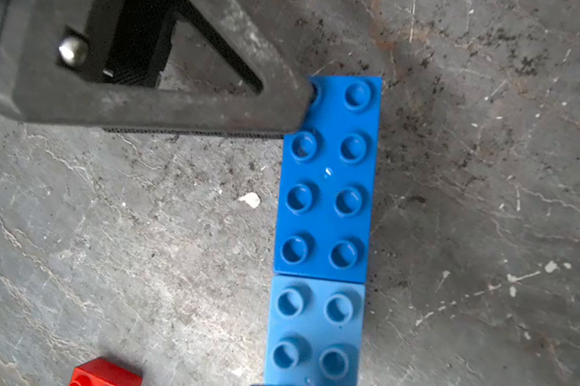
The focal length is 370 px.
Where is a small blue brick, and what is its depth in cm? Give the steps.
Location: (331, 152)
Opposite edges: (319, 278), (336, 76)
Size in pixels = √((336 - 319)² + (278 - 76)²) = 203 px
True size ≈ 6.5 cm
Depth = focal length × true size / size in pixels = 370 × 6.5 / 203 = 11.8 cm
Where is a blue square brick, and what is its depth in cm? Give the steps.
Location: (316, 309)
Opposite edges: (268, 329), (361, 337)
Size in pixels = √((361 - 268)² + (337 - 329)²) = 93 px
True size ≈ 3.2 cm
Depth = focal length × true size / size in pixels = 370 × 3.2 / 93 = 12.7 cm
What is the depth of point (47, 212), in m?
0.233
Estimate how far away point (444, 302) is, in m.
0.192
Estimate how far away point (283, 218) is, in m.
0.129
